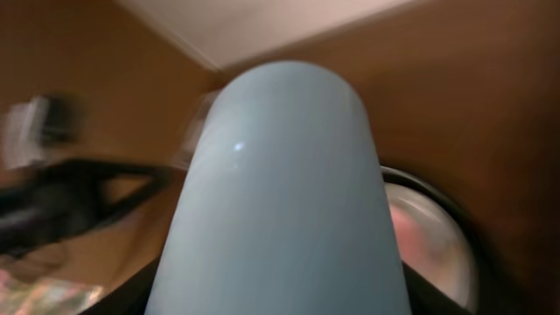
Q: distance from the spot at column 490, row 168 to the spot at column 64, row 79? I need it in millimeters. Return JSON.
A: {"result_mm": 968}
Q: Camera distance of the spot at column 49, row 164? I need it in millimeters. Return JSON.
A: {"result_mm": 238}
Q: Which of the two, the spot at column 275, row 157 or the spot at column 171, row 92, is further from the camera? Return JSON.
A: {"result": "spot at column 171, row 92"}
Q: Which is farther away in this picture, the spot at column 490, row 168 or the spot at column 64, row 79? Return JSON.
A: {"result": "spot at column 64, row 79"}
